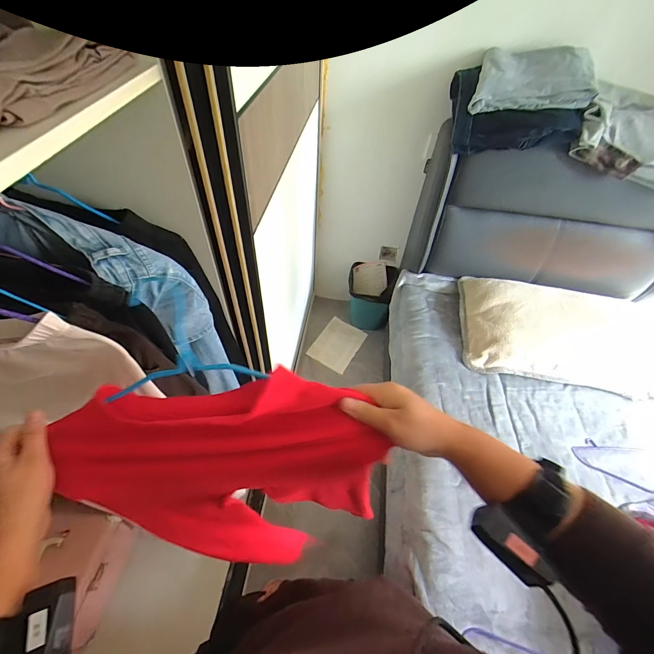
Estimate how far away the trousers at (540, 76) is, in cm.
94.6
